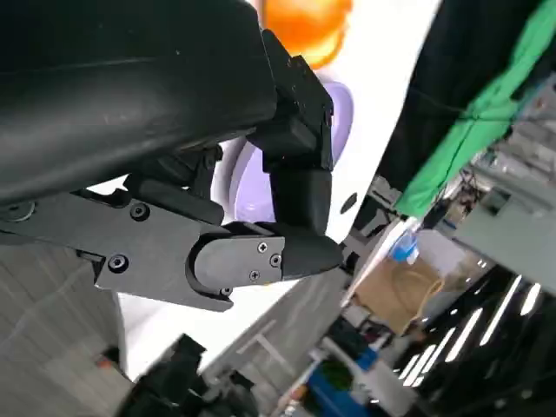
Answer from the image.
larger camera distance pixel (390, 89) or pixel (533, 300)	pixel (533, 300)
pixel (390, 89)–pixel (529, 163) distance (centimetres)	491
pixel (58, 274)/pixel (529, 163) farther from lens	pixel (529, 163)
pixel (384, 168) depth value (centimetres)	94
